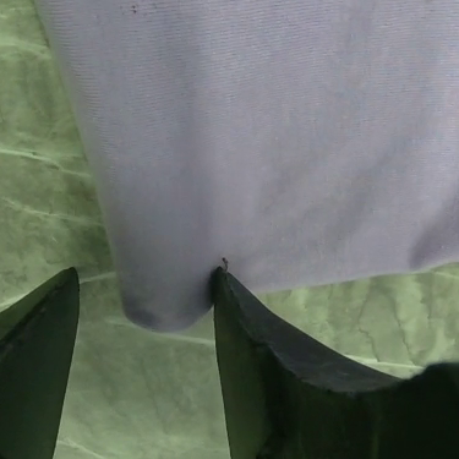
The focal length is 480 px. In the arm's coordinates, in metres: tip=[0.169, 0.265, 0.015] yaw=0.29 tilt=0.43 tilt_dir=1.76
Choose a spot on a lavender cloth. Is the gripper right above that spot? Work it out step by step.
Lavender cloth: at (307, 108)
Going straight down, the gripper lands at: (144, 280)
Offset right in the image: about 0.045 m
Offset up in the image: about 0.052 m
Image right, in the arm's axes = (cos(yaw), sin(yaw)) = (cos(0.29), sin(0.29)) = (0.958, 0.286)
Image up, in the arm's axes = (-sin(yaw), cos(yaw)) = (-0.286, 0.958)
Move = offset right * image right + offset up * image up = 0.045 * (0.958, 0.286) + 0.052 * (-0.286, 0.958) = (0.028, 0.063) m
Target = tip + move = (0.169, 0.265) + (0.028, 0.063) = (0.197, 0.328) m
Length of the move = sqrt(0.028^2 + 0.063^2) = 0.069 m
Lined up (within 0.02 m)? 0.069 >= 0.02, so no
